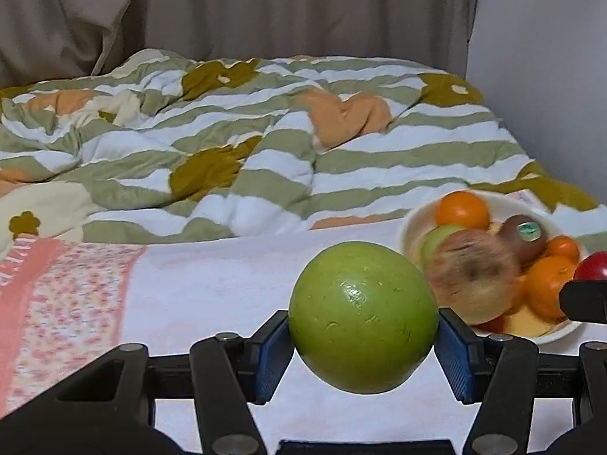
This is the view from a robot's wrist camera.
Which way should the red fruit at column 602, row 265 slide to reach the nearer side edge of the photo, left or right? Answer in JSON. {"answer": "right"}
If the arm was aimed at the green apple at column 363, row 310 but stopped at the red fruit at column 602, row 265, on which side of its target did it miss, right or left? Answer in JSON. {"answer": "right"}
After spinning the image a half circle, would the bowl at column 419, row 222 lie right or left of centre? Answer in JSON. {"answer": "left"}
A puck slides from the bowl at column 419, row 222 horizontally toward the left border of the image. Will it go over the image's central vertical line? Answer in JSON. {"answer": "yes"}
